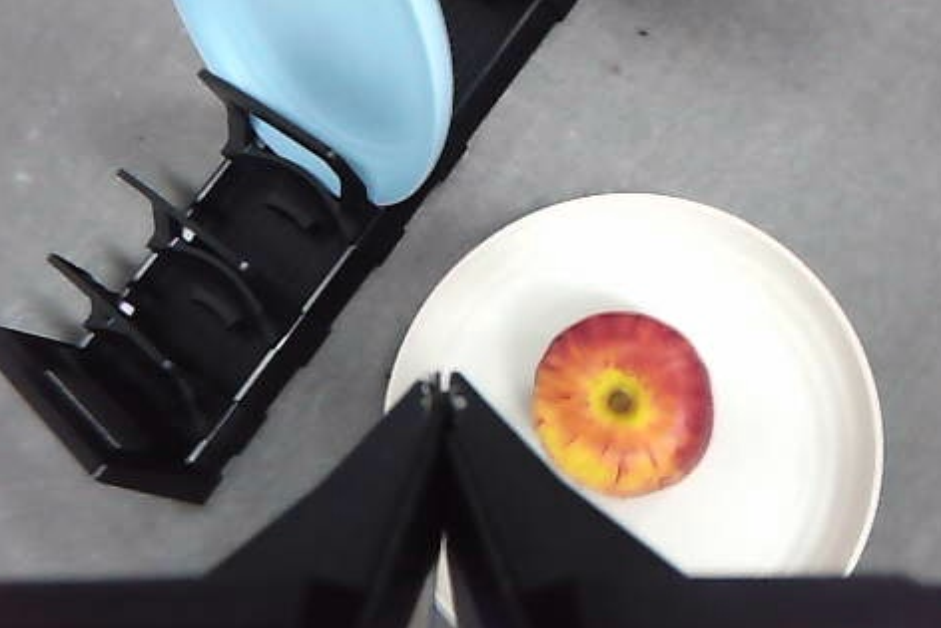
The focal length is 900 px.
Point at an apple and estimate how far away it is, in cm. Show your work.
Pixel: (623, 407)
Opposite edges: (623, 312), (623, 495)
Span in the image = 495 - 312 = 183 px
Actual span ~ 6.6 cm
Depth = focal length * actual span / span in the image = 900 * 6.6 / 183 = 32.5 cm
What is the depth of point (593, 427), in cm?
33.0
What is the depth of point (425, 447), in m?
0.105
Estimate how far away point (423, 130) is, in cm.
40.6
